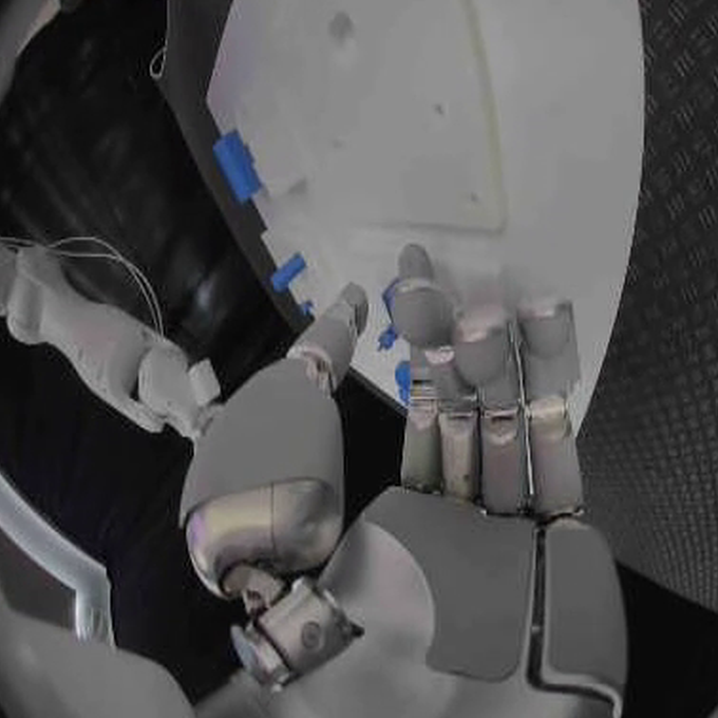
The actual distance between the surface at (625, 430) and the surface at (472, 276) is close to 11.5 cm.
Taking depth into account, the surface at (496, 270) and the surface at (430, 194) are 3.9 cm apart.
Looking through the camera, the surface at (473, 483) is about 8.9 cm away.
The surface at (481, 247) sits 10.5 cm from the camera.
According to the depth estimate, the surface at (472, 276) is 11.0 cm from the camera.
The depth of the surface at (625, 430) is 9.2 cm.
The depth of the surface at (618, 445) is 10.2 cm.
